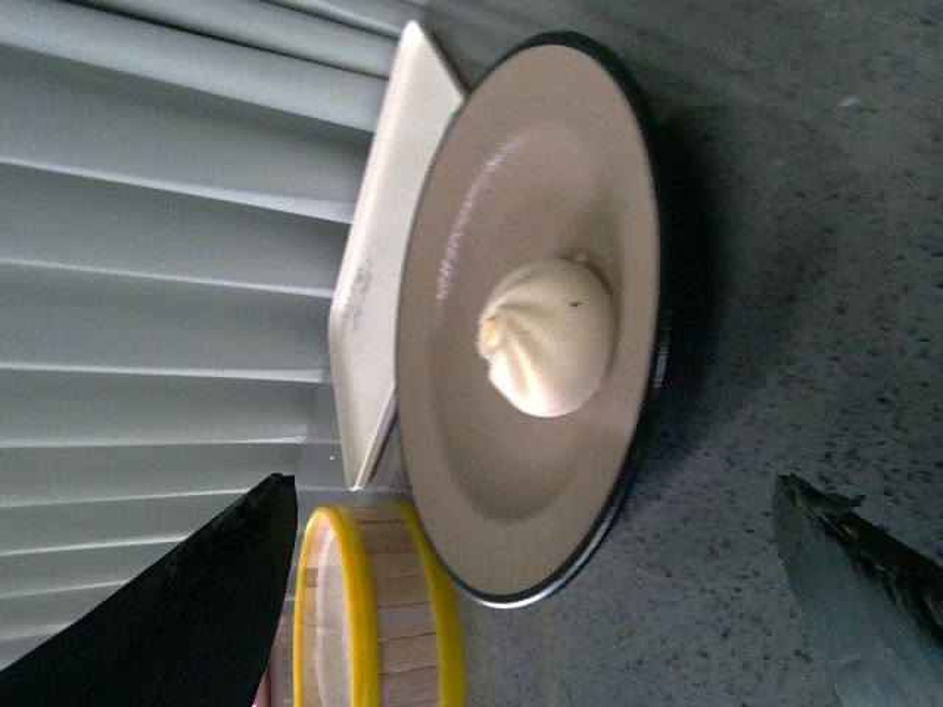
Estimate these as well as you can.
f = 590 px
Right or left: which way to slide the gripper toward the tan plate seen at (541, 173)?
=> Should be right.
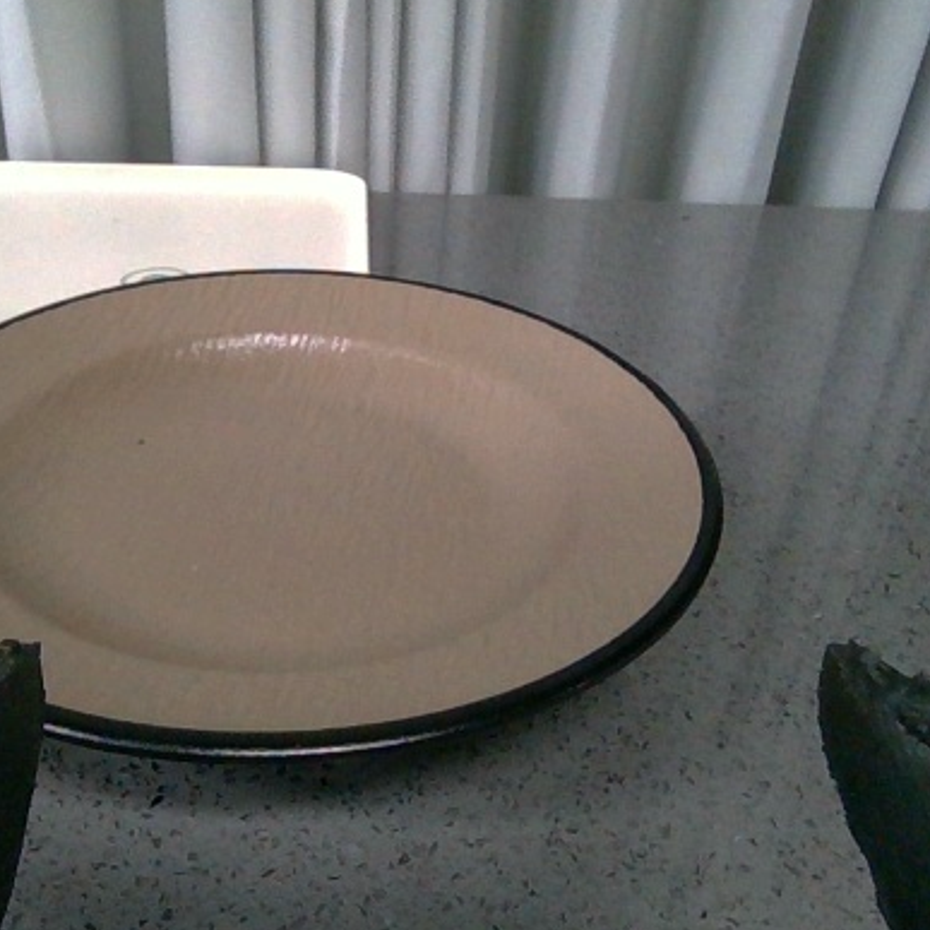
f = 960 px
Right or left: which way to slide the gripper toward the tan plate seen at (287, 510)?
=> Should be left.
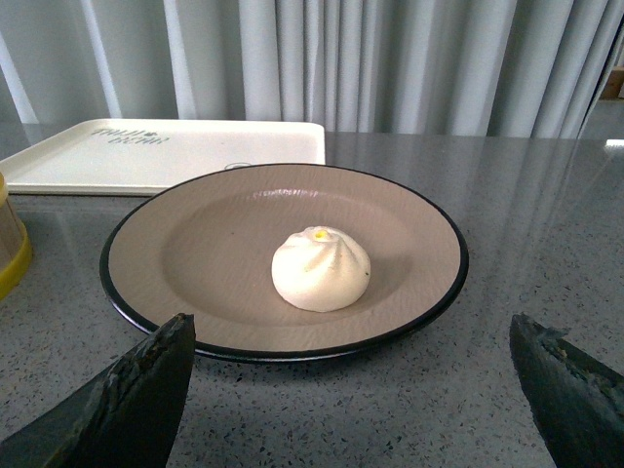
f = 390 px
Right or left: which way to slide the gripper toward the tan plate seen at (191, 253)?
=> Should be left.
